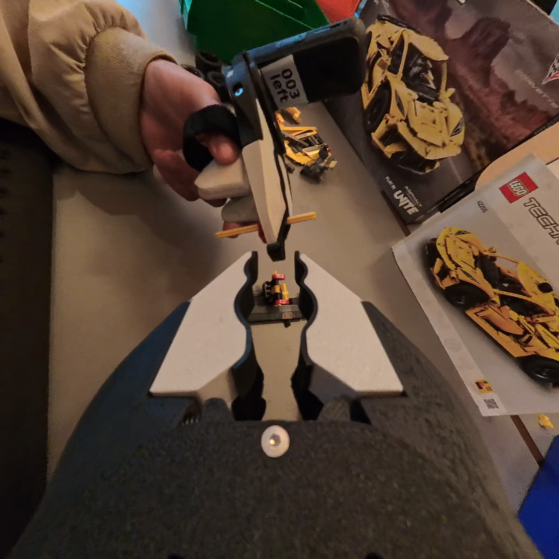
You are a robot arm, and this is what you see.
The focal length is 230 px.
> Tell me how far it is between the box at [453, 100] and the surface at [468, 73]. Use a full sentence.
Measured point to point, the box at [453, 100] and the surface at [468, 73] are 3.2 cm apart.
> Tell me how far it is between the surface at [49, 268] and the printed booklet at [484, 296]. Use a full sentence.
Measured point to point, the surface at [49, 268] and the printed booklet at [484, 296] are 47.0 cm apart.
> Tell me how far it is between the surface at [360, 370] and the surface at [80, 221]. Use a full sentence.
Measured point to point, the surface at [360, 370] and the surface at [80, 221] are 27.5 cm apart.
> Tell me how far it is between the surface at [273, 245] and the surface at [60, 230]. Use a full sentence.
Measured point to point, the surface at [273, 245] and the surface at [60, 230] are 20.8 cm apart.
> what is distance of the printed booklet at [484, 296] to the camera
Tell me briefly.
The depth of the printed booklet at [484, 296] is 30.5 cm.
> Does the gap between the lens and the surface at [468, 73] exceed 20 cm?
yes
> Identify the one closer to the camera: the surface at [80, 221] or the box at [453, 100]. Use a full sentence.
Comparing the surface at [80, 221] and the box at [453, 100], the smaller distance from the camera belongs to the surface at [80, 221].
